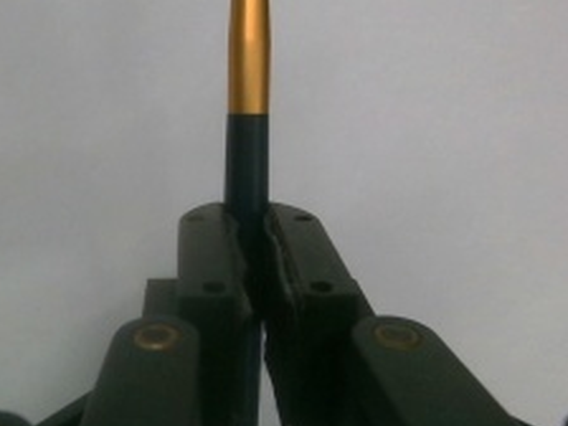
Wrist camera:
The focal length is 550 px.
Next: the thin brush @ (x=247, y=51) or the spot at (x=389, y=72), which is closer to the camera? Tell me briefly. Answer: The thin brush @ (x=247, y=51) is nearer.
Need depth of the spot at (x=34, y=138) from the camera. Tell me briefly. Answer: About 13.6 centimeters from the camera.
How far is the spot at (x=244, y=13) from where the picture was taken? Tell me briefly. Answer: Roughly 9.3 centimeters from the viewpoint.
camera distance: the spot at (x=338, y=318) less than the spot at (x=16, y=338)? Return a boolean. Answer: True
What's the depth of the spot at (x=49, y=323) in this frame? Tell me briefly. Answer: Somewhere near 13.2 centimeters.
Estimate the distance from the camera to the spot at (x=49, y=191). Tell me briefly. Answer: I'd say 13.6 centimeters.
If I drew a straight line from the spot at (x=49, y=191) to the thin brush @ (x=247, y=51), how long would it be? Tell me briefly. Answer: Just about 7.4 centimeters.
